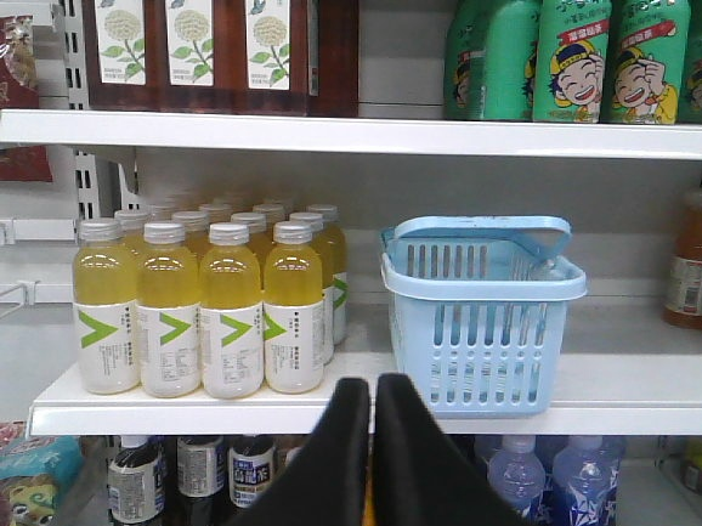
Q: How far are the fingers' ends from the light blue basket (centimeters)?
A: Around 44.2 cm
